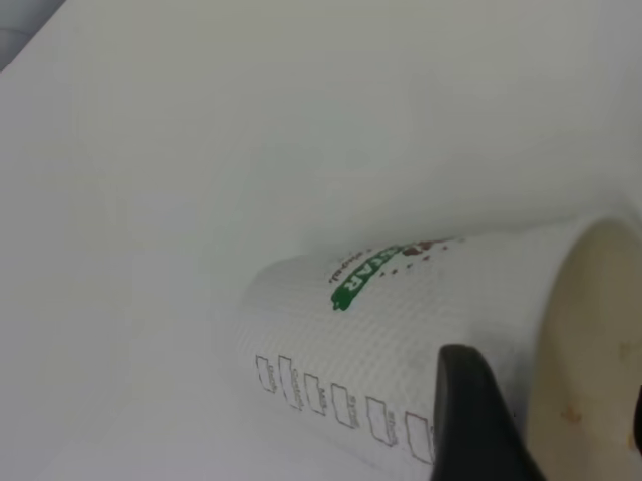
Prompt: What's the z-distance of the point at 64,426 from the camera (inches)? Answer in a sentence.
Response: It's about 15.7 inches away.

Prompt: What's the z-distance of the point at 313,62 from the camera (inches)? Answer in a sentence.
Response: It's about 10.8 inches away.

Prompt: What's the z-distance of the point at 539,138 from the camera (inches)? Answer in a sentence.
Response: It's about 8.5 inches away.

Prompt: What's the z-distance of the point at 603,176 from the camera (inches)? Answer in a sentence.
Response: It's about 8.0 inches away.

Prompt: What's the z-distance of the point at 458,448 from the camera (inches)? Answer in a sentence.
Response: It's about 3.4 inches away.

